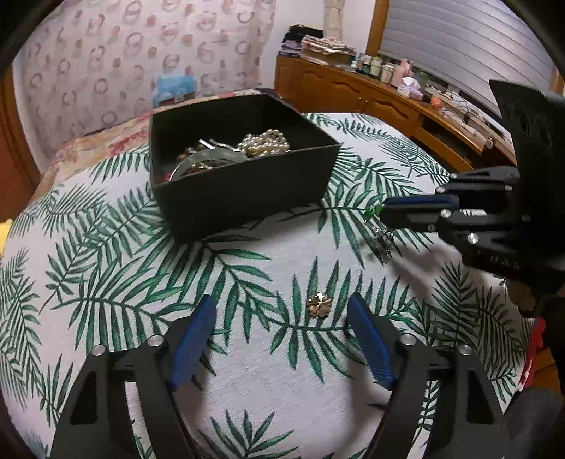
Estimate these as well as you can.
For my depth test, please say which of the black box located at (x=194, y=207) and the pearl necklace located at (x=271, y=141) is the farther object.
the pearl necklace

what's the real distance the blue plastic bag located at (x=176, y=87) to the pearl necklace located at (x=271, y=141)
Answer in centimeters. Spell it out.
one hundred eighty-five centimetres

